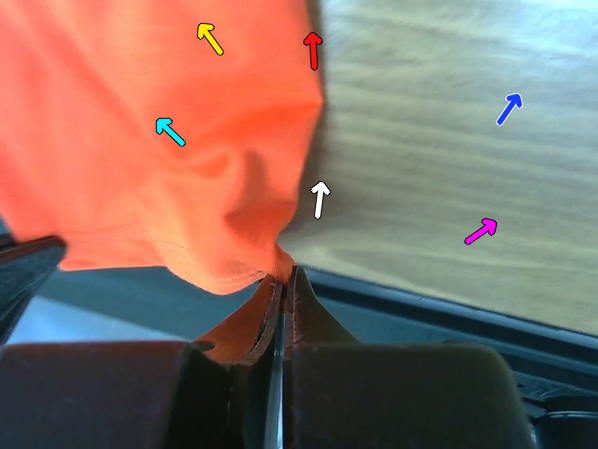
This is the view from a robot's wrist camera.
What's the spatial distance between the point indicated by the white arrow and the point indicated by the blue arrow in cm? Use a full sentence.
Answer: Taking depth into account, the point indicated by the white arrow and the point indicated by the blue arrow are 7.0 cm apart.
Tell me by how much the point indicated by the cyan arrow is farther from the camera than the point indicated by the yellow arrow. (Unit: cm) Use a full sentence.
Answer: Behind the point indicated by the yellow arrow, at a greater camera distance, sits the point indicated by the cyan arrow, by 2.6 cm.
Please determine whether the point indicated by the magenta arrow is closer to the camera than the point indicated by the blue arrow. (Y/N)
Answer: N.
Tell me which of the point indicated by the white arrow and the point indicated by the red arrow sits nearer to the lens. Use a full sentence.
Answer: Looking at the point indicated by the white arrow and the point indicated by the red arrow, what sits nearer the lens is the point indicated by the red arrow.
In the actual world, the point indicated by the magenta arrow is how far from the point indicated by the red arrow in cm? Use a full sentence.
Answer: In the real scene, the point indicated by the magenta arrow and the point indicated by the red arrow are separated by 9.4 cm, point to point.
